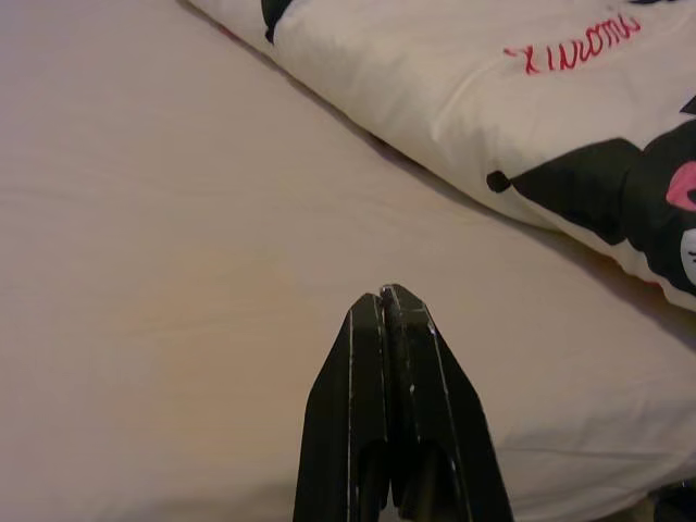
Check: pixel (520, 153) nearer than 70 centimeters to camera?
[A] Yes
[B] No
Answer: A
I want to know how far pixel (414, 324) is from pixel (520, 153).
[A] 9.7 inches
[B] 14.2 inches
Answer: A
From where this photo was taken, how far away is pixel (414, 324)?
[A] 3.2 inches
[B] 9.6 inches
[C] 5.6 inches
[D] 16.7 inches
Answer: A
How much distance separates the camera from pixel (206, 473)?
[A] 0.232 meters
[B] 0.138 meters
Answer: A
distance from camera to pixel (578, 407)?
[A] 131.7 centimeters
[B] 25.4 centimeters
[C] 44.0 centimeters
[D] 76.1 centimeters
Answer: B
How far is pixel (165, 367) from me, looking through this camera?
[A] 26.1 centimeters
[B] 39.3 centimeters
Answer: A
